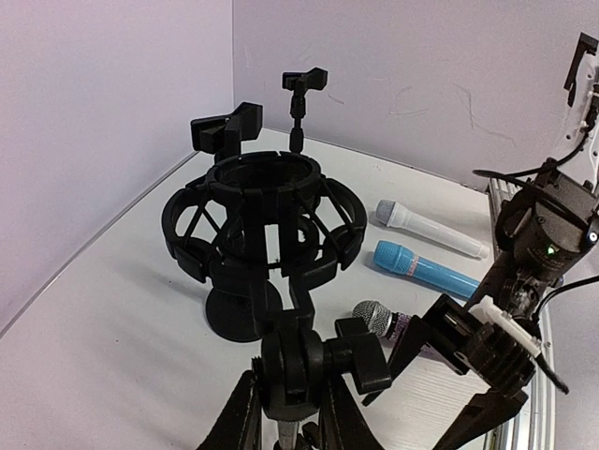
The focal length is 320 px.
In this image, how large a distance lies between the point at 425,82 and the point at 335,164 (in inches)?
11.60

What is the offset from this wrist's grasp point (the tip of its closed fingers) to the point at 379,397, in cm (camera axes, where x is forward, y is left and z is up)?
(25.6, -11.2, -17.1)

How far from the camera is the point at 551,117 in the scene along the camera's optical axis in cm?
55.3

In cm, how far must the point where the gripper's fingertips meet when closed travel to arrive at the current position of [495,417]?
19.1

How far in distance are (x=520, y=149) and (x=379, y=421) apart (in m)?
0.696

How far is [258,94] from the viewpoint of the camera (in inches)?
33.38

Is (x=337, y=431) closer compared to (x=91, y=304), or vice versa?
(x=337, y=431)

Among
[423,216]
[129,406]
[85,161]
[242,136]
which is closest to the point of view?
[242,136]

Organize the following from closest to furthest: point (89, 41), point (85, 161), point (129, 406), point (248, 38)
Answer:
point (129, 406), point (89, 41), point (85, 161), point (248, 38)

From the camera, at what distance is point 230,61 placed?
804 mm

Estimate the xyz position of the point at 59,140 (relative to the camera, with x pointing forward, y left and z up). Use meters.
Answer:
(0.419, 0.381, 0.131)

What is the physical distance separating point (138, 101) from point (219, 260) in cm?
57.4

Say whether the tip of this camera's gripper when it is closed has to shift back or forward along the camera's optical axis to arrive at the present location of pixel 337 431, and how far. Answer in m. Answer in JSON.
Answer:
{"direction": "back", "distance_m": 0.032}

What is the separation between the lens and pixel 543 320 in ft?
1.344

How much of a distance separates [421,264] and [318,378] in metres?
0.440

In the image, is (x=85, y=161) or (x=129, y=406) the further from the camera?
(x=85, y=161)

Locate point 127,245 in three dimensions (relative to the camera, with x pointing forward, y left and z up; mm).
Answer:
(520, 292, -46)

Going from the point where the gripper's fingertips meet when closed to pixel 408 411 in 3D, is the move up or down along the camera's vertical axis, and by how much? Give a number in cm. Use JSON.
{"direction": "down", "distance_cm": 18.8}

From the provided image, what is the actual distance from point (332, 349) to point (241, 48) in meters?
0.868

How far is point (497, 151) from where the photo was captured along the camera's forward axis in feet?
2.188

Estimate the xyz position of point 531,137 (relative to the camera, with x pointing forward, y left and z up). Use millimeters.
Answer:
(606, -585, 200)

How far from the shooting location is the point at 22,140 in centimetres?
35.2

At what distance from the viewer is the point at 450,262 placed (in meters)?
0.521

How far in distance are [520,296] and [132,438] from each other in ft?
1.418

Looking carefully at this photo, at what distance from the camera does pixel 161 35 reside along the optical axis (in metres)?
0.541

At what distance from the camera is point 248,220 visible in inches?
4.94

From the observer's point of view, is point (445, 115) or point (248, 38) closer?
point (445, 115)
